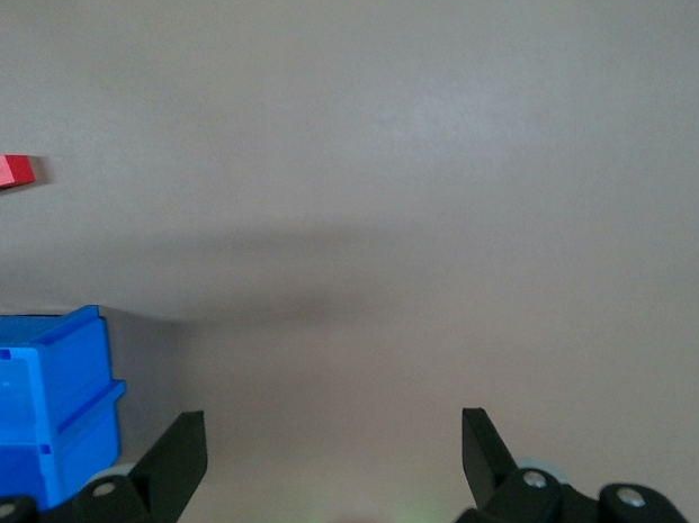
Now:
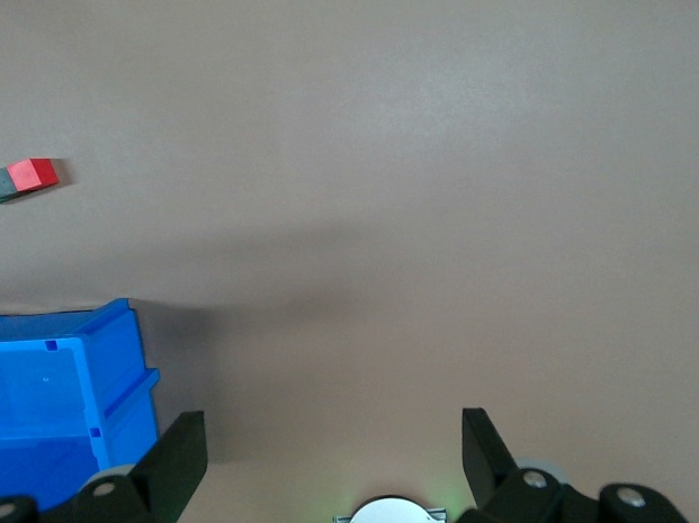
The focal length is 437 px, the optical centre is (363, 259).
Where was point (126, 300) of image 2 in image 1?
[96, 308]
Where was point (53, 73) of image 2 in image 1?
[37, 68]
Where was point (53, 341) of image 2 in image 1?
[7, 350]
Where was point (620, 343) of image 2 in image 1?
[607, 388]
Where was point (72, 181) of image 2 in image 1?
[49, 181]
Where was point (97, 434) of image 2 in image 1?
[47, 451]
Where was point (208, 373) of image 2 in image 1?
[177, 389]
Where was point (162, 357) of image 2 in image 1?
[130, 368]
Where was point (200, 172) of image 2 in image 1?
[183, 181]
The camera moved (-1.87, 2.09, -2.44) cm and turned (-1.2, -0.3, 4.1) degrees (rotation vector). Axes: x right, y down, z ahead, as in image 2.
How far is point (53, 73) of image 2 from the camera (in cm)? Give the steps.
In image 1: (37, 68)
Lens distortion: small
Without the rotation = (37, 68) rotated by (1.2, 0.3, -4.1) degrees = (24, 82)
Shift in x = 24 − 53 = -29 px
Pixels from centre = 24 − 363 = -339 px
Depth = (focal length × move right − pixels from centre × move ahead) / shift = (437 × (-1.87) − (-339) × (-2.44)) / (-29) = (-817.19 − 827.16) / (-29) = -1644.35 / (-29) = 56.7 cm
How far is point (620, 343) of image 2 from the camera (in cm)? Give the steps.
In image 1: (607, 388)
Lens distortion: small
Without the rotation = (607, 388) rotated by (1.2, 0.3, -4.1) degrees = (617, 361)
Shift in y = 361 − 343 = 18 px
Pixels from centre = 361 − 259 = 102 px
Depth = (focal length × move down − pixels from centre × move ahead) / shift = (437 × 2.09 − 102 × (-2.44)) / 18 = (913.33 − (-248.88)) / 18 = 1162.21 / 18 = 64.6 cm
